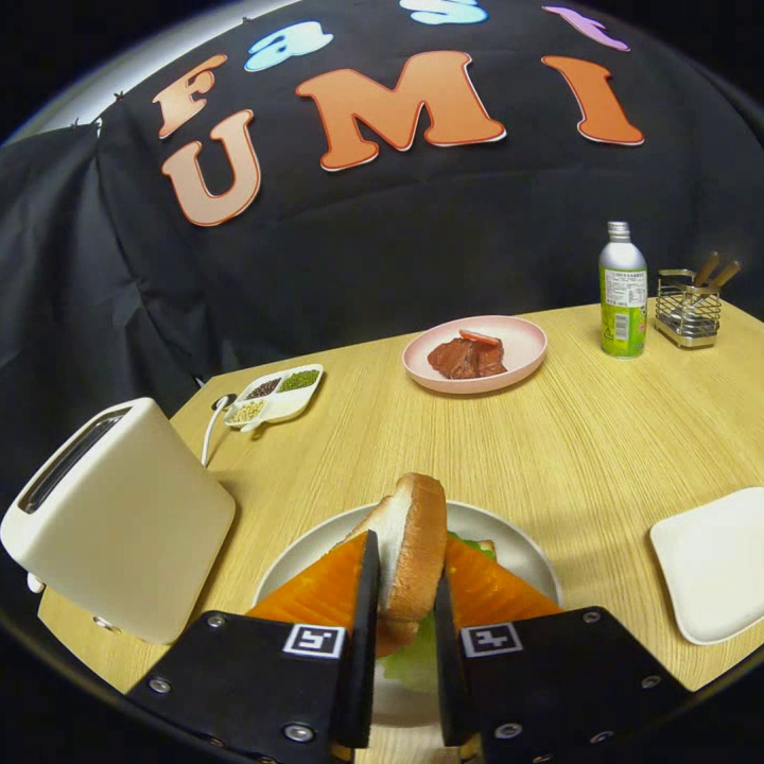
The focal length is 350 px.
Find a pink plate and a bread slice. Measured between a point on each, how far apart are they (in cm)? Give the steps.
Pink plate: at (520, 332), depth: about 51.8 cm
Bread slice: at (421, 544), depth: about 11.0 cm
Difference in the image plane: about 24.7 cm
Depth difference = 51.8 - 11.0 = 40.8 cm
Straight-line distance = sqrt(difference in the image plane^2 + depth difference^2) = sqrt(24.7^2 + 40.8^2) = 47.7 cm
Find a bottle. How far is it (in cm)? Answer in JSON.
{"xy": [620, 258], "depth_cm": 33.3}
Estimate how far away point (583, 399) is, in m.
0.367
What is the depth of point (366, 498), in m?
0.311
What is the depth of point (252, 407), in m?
0.517
